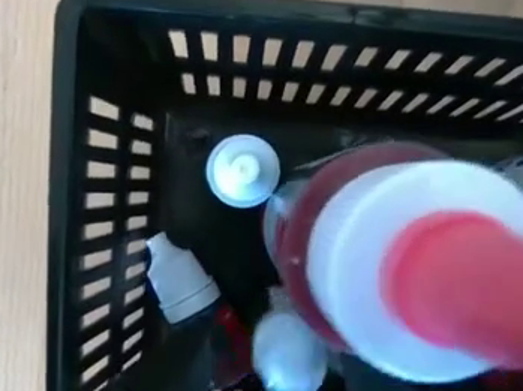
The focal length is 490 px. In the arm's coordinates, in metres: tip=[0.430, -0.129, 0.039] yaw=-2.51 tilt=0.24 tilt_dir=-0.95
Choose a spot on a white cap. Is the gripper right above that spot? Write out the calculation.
White cap: pixel (243, 170)
Where the gripper would land: (279, 331)
Error right in the picture ≈ -0.009 m
Error up in the picture ≈ 0.037 m
Picture right, in the arm's axes = (cos(yaw), sin(yaw)) = (cos(-2.51), sin(-2.51)) = (-0.807, -0.590)
Picture up, in the arm's axes = (-sin(yaw), cos(yaw)) = (0.590, -0.807)
Move = error right × picture right + error up × picture up = -0.009 × (-0.807, -0.590) + 0.037 × (0.590, -0.807) = (0.029, -0.025) m
Target = tip + move = (0.430, -0.129) + (0.029, -0.025) = (0.459, -0.154) m
Distance to move = √(0.029² + (-0.025)²) = 0.038 m
Lined up (within 0.02 m)? 0.038 ≥ 0.02, so no
